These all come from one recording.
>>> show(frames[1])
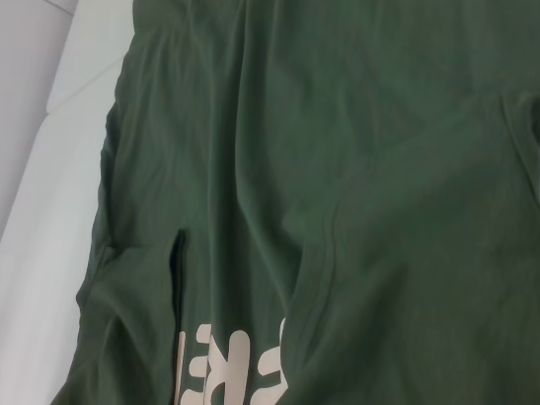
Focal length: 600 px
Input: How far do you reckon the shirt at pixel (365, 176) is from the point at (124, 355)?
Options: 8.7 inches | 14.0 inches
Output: 8.7 inches
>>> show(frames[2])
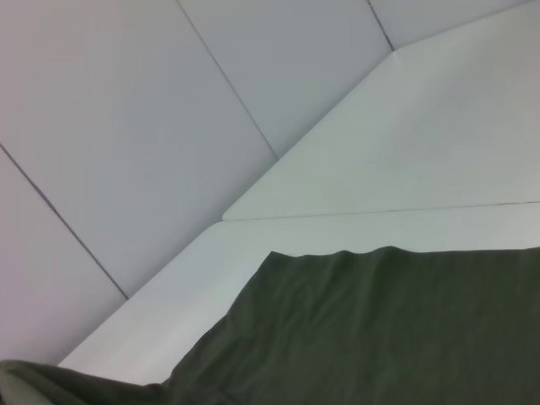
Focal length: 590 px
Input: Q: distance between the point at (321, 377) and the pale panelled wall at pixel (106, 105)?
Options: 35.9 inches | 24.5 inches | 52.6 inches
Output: 24.5 inches
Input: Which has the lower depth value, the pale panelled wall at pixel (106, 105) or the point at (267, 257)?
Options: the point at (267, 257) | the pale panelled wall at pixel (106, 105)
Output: the point at (267, 257)
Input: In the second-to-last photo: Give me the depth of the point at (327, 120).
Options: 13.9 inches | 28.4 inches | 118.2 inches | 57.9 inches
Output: 13.9 inches
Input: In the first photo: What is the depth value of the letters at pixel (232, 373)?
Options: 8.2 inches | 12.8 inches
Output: 12.8 inches
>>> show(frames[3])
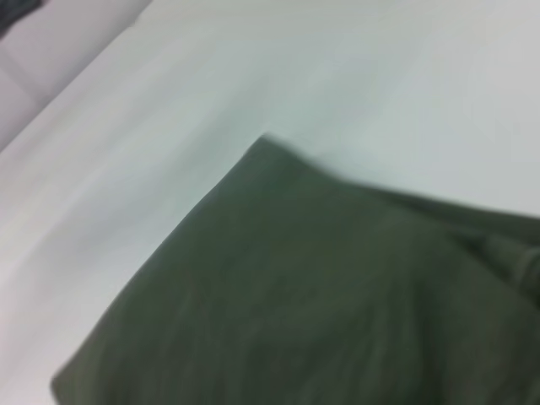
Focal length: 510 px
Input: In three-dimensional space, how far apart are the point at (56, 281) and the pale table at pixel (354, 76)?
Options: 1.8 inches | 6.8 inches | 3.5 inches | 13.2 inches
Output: 13.2 inches
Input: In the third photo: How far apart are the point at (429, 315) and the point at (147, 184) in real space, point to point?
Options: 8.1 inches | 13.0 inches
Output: 13.0 inches
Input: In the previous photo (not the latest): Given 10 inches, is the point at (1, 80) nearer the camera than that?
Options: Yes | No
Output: No
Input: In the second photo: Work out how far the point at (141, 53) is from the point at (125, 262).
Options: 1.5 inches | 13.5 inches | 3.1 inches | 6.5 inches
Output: 13.5 inches
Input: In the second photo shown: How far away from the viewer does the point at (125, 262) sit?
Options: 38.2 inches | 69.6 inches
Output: 38.2 inches
